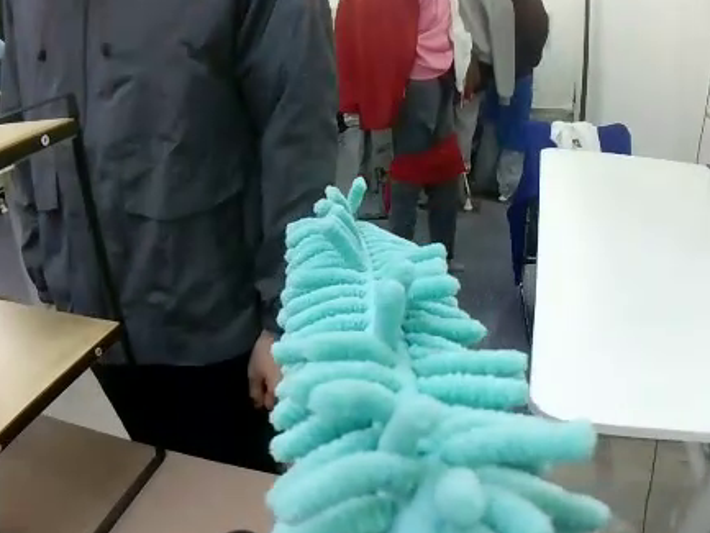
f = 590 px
By what amount is point (666, 215) deeper than point (641, 253)?
A. 0.159 m B. 0.093 m C. 0.055 m
A
I'd like the distance from the camera to point (351, 64).
A. 4.917 m B. 2.199 m C. 3.288 m D. 1.471 m
B
how far away is point (671, 113) from the camera in this shot
A. 1.536 m B. 0.769 m C. 0.385 m D. 3.070 m
D
How far do you reckon point (43, 323) is from point (666, 215)?
A. 2.316 m B. 1.610 m C. 1.120 m D. 0.779 m
C
If I'm looking through this camera, how far away is point (36, 522)?
A. 0.820 m B. 0.474 m C. 0.159 m D. 0.274 m
B
Compute the depth of point (43, 323) in camera coordinates.
A. 0.489 m B. 0.326 m
A
camera to point (612, 205) distance pls
A. 1.708 m B. 2.544 m C. 1.147 m D. 3.788 m
C
